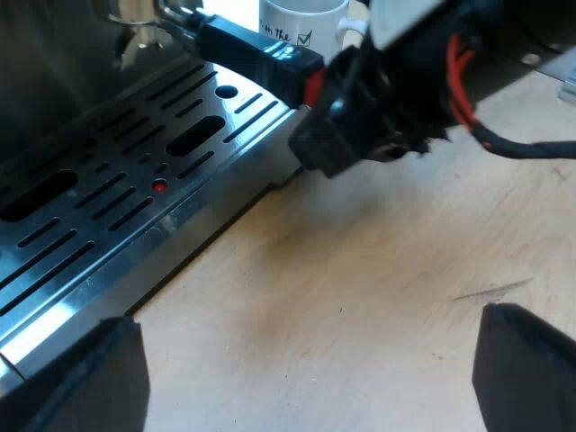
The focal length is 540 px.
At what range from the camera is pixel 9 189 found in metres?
0.362

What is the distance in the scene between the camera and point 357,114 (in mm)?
266

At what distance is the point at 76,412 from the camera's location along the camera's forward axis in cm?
8.6

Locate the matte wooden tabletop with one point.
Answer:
[360,287]

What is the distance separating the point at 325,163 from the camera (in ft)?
0.937

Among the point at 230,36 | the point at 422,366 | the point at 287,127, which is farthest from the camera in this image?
the point at 287,127

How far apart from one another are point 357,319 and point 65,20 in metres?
0.279

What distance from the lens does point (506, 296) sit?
0.403m

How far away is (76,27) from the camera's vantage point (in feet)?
1.214

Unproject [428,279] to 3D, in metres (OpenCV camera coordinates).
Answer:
(0.100, 0.037, 0.408)

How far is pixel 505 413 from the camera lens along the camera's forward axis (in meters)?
0.107

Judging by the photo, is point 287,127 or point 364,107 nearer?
point 364,107

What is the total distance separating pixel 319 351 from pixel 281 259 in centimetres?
8.0

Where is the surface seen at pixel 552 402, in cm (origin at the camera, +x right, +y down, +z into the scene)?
(4.2, 2.8, 9.0)

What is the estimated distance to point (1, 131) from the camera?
36.1 centimetres

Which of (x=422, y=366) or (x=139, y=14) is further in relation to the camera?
(x=422, y=366)

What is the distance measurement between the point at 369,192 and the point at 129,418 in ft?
1.235

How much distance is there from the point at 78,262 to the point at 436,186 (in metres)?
0.297
